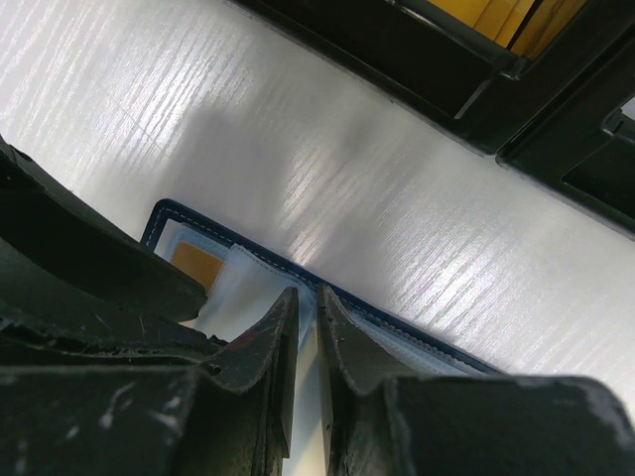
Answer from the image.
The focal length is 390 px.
The real-world distance between the spot at x=59, y=287 and the spot at x=321, y=218 is approximately 3.8 in.
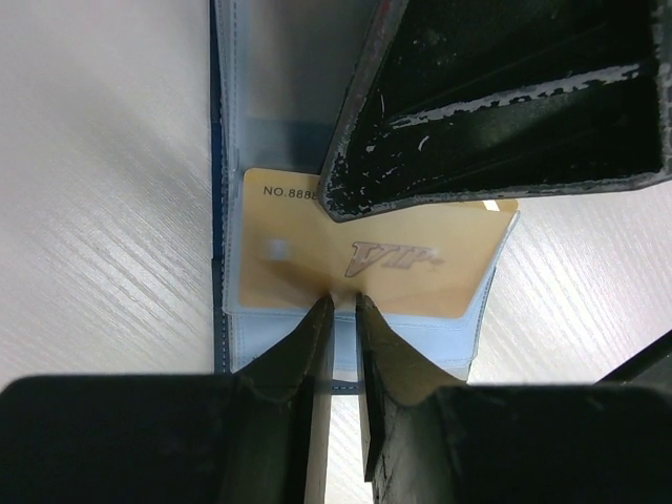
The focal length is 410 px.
The real-world distance between the spot at x=201, y=97 and the spot at x=121, y=261 is approximately 2.3 in.
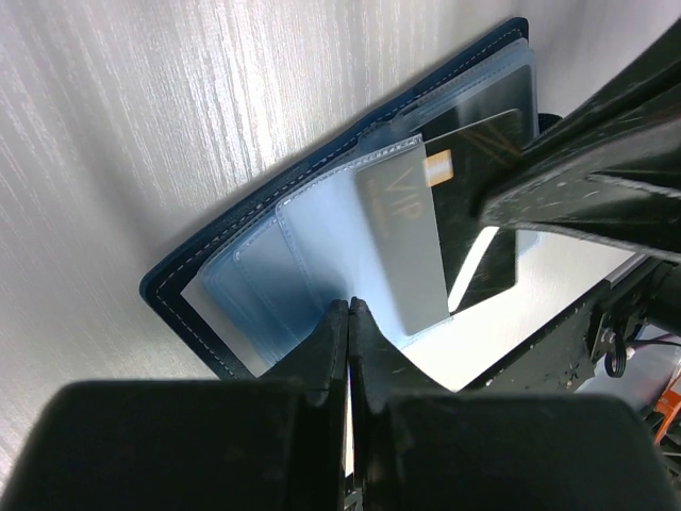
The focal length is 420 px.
The real-world distance between the spot at x=380, y=317 and the spot at x=27, y=253 is approximately 4.4 in.
